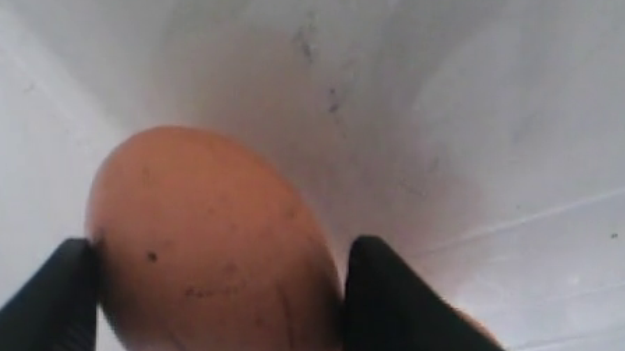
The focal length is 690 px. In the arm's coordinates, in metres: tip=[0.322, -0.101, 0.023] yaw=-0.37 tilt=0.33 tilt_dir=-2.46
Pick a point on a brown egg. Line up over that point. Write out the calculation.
Brown egg: pixel (221, 289)
Going straight down, the gripper lands at: (223, 285)
Offset right in the picture ≈ 0.000 m
Offset up in the picture ≈ 0.010 m
Picture right, in the arm's axes = (cos(yaw), sin(yaw)) = (cos(-0.37), sin(-0.37)) = (0.932, -0.362)
Picture up, in the arm's axes = (-sin(yaw), cos(yaw)) = (0.362, 0.932)
Move = offset right × picture right + offset up × picture up = 0.000 × (0.932, -0.362) + 0.010 × (0.362, 0.932) = (0.004, 0.009) m
Target = tip + move = (0.322, -0.101) + (0.004, 0.009) = (0.326, -0.092) m
Length of the move = √(0.004² + 0.009²) = 0.010 m
Lined up already (within 0.02 m)? 0.010 < 0.02, so yes
